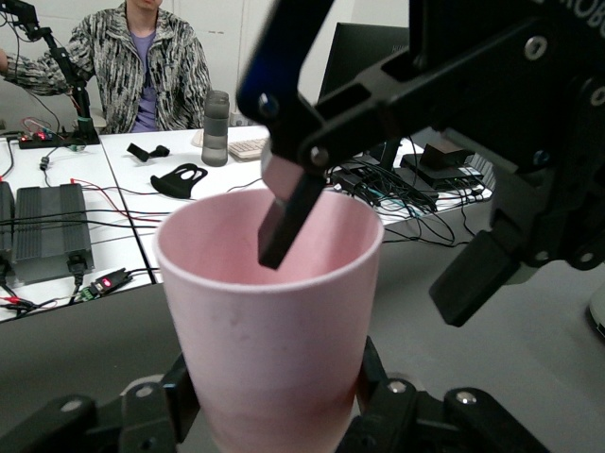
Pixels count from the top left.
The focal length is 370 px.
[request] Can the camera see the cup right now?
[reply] yes
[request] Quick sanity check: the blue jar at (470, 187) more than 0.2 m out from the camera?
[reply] I don't see the blue jar anywhere in the frame.
